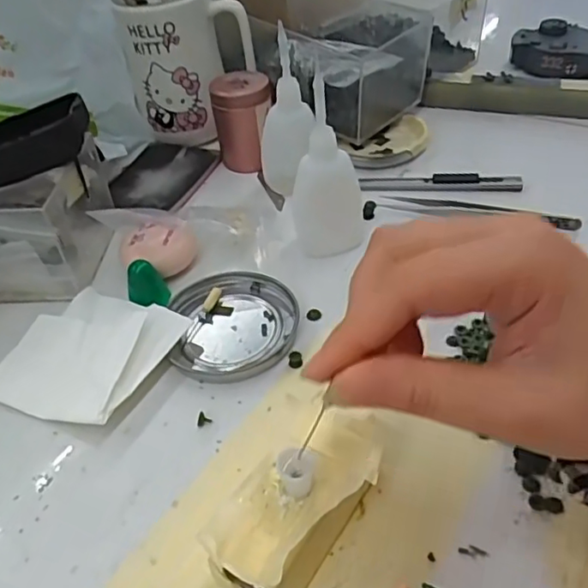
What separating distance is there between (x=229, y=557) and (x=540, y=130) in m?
0.42

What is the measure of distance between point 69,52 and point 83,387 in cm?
32.1

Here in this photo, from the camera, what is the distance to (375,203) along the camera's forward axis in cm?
42.0

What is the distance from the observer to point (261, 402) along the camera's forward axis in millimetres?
306

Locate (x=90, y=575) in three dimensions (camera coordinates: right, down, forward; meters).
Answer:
(-0.085, 0.118, 0.250)

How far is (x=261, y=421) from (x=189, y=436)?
36 mm

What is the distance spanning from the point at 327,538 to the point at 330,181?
0.20 metres

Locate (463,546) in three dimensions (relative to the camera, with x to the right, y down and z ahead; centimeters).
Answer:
(6.9, 10.3, 24.4)

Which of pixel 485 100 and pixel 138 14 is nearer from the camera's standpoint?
pixel 138 14

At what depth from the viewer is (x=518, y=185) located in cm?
41.9

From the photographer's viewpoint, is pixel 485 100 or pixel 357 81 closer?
pixel 357 81

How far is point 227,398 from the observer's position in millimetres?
309

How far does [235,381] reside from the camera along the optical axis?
0.32 meters

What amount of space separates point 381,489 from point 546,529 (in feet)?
0.23

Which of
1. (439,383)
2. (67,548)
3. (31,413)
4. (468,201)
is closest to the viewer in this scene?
(439,383)

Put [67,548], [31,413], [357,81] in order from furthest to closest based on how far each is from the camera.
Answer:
[357,81]
[31,413]
[67,548]

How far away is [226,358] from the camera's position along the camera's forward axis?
1.075ft

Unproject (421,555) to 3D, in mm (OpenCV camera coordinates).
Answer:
(52, 107, 243)

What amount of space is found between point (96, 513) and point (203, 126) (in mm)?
324

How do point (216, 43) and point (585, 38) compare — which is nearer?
point (216, 43)

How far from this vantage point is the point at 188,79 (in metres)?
0.47

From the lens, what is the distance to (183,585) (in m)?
0.24

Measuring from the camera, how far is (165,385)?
1.045 feet
